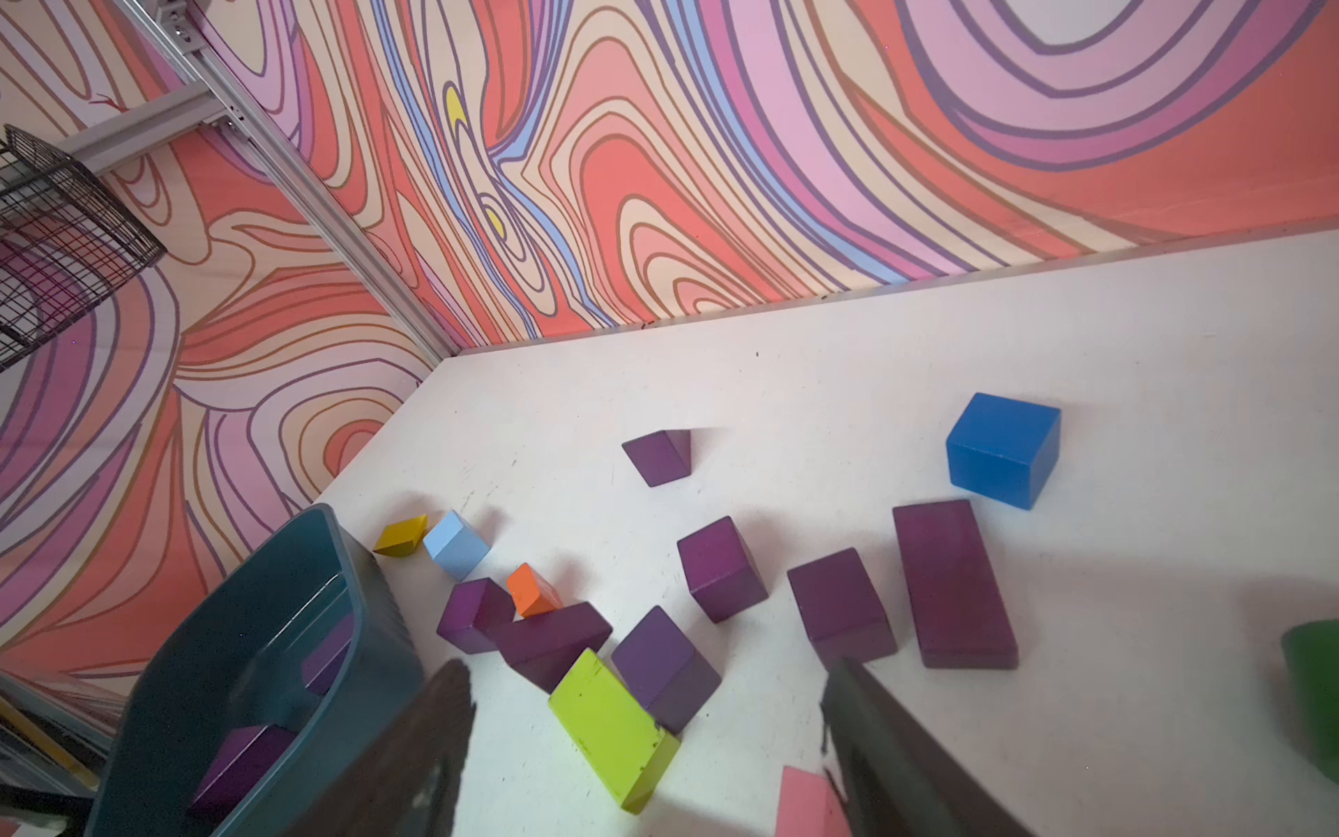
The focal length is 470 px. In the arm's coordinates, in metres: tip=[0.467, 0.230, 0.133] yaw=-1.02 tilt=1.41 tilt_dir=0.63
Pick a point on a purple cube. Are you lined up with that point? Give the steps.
Purple cube: pixel (671, 678)
Where the gripper would land if lowered straight down: (779, 826)
Offset right in the image ≈ -0.035 m
Offset up in the image ≈ 0.048 m
Image right, in the arm's axes = (cos(yaw), sin(yaw)) = (cos(-1.02), sin(-1.02)) = (0.523, -0.852)
Image up, in the arm's axes = (-sin(yaw), cos(yaw)) = (0.852, 0.523)
Move = offset right × image right + offset up × image up = -0.035 × (0.523, -0.852) + 0.048 × (0.852, 0.523) = (0.023, 0.055) m
Target = tip + move = (0.467, 0.230) + (0.023, 0.055) = (0.490, 0.285) m
Length of the move = √(0.023² + 0.055²) = 0.060 m
Lined up (within 0.02 m)? 0.060 ≥ 0.02, so no
